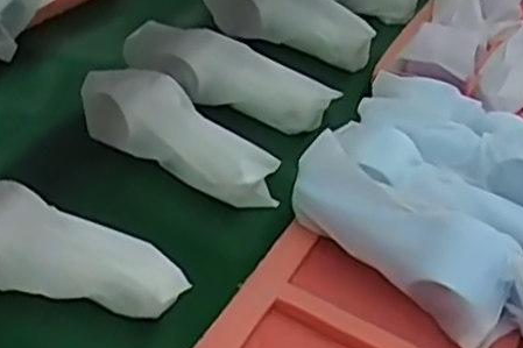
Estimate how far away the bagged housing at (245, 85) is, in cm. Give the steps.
Edge pixels: (126, 37), (323, 115)
Physical size ≈ 19.3 cm
Size in the image = sqrt((323 - 126)^2 + (115 - 37)^2) = 212 px
Focal length ≈ 770 px
Distance = focal length * physical size / size in the image = 770 * 19.3 / 212 = 70.1 cm
